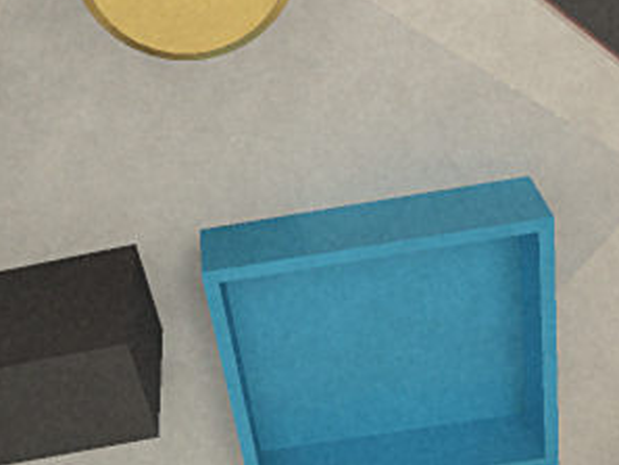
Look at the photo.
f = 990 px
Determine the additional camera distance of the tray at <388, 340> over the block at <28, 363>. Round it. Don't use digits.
Four inches.

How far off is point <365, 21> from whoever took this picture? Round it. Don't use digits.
Sixteen inches.

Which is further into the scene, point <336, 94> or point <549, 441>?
Point <549, 441>.

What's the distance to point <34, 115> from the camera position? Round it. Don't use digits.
Seventeen inches.

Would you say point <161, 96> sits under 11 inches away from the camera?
No.

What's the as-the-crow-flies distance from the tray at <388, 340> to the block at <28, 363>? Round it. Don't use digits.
Seven inches.

